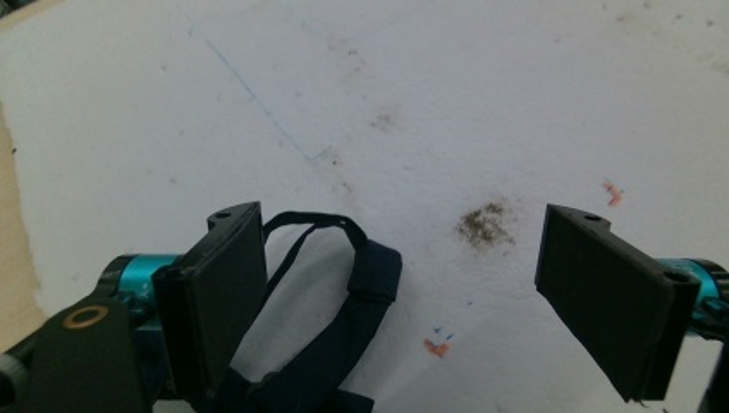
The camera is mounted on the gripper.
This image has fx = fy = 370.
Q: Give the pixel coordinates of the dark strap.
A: x=344, y=317
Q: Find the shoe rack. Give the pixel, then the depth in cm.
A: Not in frame
